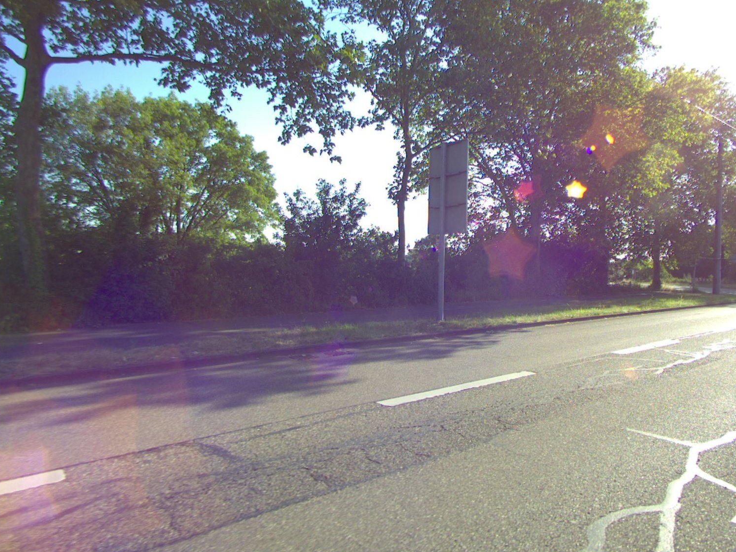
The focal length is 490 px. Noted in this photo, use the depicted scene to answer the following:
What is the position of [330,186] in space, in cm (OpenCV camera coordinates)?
(-152, -354, 2008)

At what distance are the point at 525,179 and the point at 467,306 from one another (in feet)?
36.0

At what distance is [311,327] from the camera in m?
11.3

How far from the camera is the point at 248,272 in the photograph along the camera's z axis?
14.7 meters

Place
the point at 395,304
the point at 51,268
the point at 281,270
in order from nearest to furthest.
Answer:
the point at 51,268
the point at 281,270
the point at 395,304

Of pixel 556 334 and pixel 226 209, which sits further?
pixel 226 209

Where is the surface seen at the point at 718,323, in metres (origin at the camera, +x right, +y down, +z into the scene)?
(10.22, 1.33, 13.83)

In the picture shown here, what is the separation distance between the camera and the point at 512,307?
1791 cm

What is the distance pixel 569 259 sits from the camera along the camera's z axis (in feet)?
105

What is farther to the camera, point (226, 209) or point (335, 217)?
point (226, 209)

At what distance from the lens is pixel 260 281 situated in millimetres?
14817

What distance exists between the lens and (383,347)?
9.42 metres

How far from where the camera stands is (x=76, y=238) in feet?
38.3

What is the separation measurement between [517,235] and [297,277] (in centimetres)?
1644

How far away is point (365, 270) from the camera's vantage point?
19.6 m

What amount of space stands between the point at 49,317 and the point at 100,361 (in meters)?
4.66

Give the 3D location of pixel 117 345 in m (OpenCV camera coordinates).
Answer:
(-4.41, 1.19, 8.82)

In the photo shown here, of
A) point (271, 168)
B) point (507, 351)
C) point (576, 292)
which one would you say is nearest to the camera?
point (507, 351)

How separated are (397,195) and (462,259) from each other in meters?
11.1

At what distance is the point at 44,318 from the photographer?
1075cm

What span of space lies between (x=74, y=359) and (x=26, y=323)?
14.1ft

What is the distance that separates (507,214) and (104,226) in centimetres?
2259
